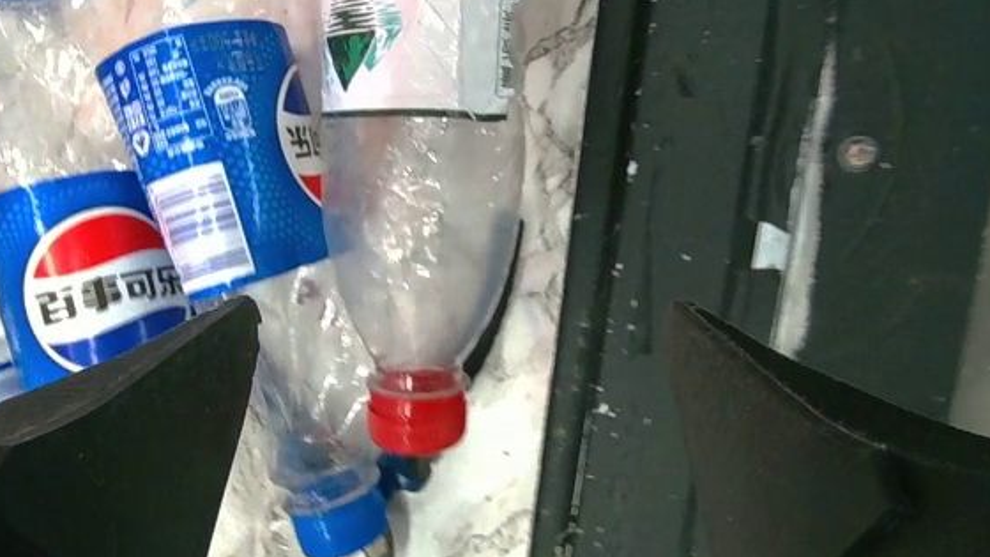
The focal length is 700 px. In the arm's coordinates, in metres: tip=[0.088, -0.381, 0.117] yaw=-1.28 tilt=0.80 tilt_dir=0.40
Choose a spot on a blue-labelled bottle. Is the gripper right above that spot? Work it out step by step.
Blue-labelled bottle: pixel (80, 264)
Where the gripper would land: (490, 278)
Error right in the image ~ -0.123 m
Error up in the image ~ 0.003 m
Image right, in the arm's axes = (cos(yaw), sin(yaw)) = (cos(-1.28), sin(-1.28)) = (0.287, -0.958)
Image up, in the arm's axes = (-sin(yaw), cos(yaw)) = (0.958, 0.287)
Move = error right * image right + error up * image up = -0.123 * (0.287, -0.958) + 0.003 * (0.958, 0.287) = (-0.032, 0.119) m
New position = tip + move = (0.088, -0.381) + (-0.032, 0.119) = (0.056, -0.262) m
Distance to move = sqrt((-0.032)**2 + 0.119**2) = 0.123 m
Lined up (within 0.02 m)? 0.123 >= 0.02, so no
